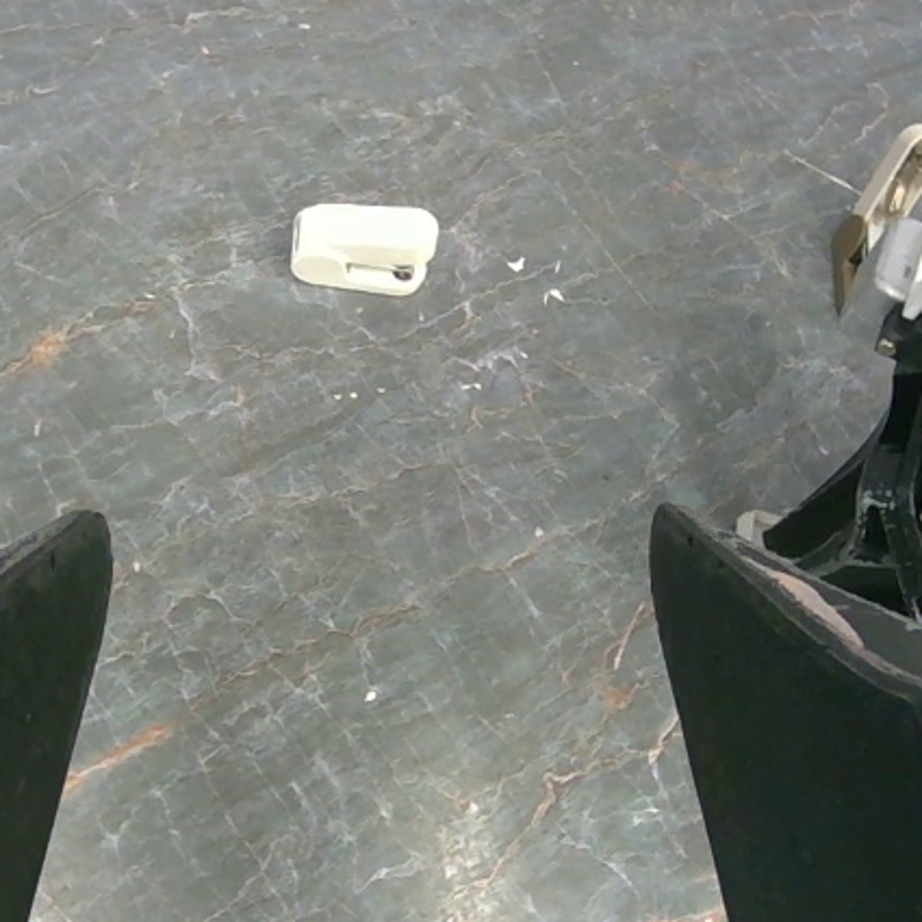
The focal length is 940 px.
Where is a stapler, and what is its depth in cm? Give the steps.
Pixel: (365, 250)
Endpoints: (292, 246), (435, 253)
Size in pixels = √((435 − 292)² + (253 − 246)²) = 143 px
True size ≈ 6.6 cm
Depth = focal length × true size / size in pixels = 940 × 6.6 / 143 = 43.4 cm
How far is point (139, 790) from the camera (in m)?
0.34
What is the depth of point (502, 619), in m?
0.40
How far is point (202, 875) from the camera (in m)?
0.34
